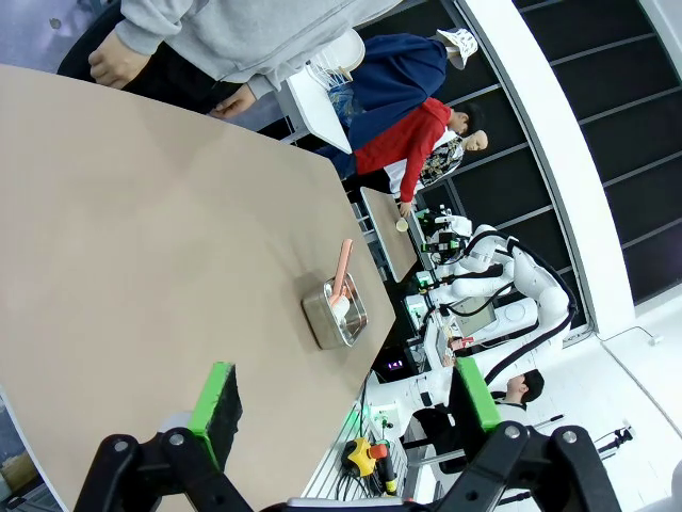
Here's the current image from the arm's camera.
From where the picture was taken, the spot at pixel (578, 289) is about 4.169m away.
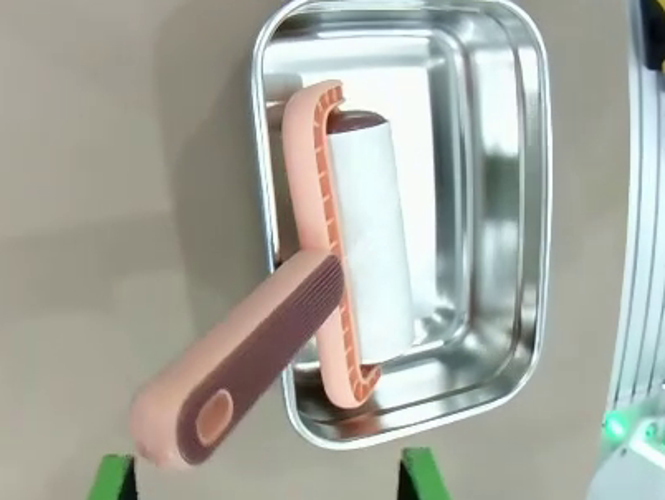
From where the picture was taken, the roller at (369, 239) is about 0.240m away.
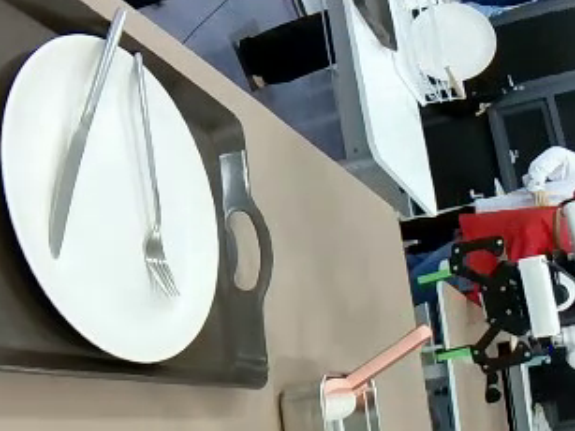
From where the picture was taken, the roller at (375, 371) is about 0.726m away.
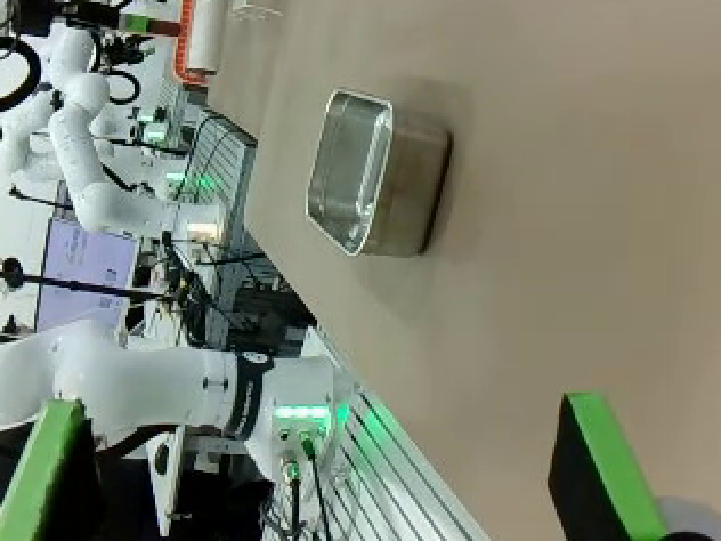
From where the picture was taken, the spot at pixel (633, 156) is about 0.436m away.
